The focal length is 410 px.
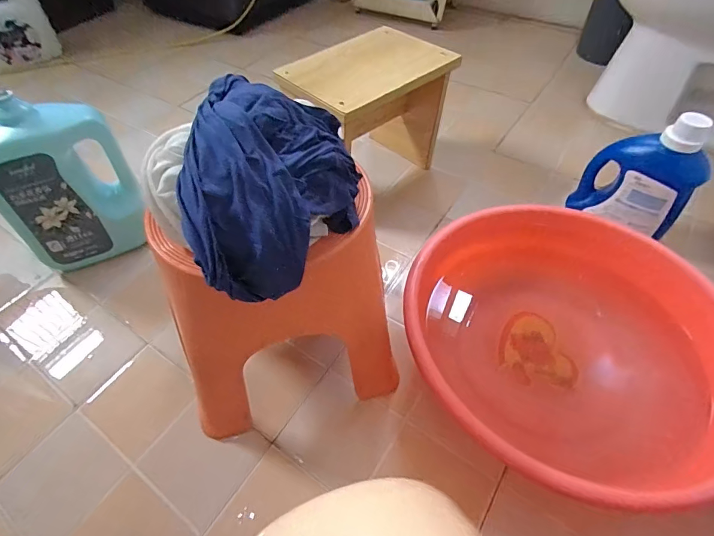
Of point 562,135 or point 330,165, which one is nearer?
point 330,165

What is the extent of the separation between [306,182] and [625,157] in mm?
711

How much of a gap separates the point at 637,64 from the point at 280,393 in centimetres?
124.5

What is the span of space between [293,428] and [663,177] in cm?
78.9

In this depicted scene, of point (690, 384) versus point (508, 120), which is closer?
point (690, 384)

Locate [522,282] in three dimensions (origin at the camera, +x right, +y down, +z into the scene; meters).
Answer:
(0.292, 0.025, 0.763)

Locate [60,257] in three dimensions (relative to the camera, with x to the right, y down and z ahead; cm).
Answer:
(-59.8, -2.1, 76.9)

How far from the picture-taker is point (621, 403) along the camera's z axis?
2.077 feet

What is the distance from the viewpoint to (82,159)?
2.291ft

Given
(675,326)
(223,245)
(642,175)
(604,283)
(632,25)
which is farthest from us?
(632,25)

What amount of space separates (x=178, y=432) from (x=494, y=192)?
0.848 meters

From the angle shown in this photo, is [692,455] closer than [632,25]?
Yes

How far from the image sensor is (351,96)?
0.754 meters

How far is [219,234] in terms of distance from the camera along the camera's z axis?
1.138 ft

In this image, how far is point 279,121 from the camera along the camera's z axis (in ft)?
1.302

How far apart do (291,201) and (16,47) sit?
5.621 ft

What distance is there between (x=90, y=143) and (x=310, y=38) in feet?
4.169

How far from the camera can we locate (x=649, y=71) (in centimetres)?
114.4

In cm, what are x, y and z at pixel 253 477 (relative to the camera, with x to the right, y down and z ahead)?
(-15.6, 31.0, 59.3)

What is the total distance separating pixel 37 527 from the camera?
517 millimetres

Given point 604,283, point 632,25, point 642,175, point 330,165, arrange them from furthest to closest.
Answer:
point 632,25 > point 642,175 > point 604,283 > point 330,165

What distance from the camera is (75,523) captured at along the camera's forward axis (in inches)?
21.37

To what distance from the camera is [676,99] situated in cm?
112.3
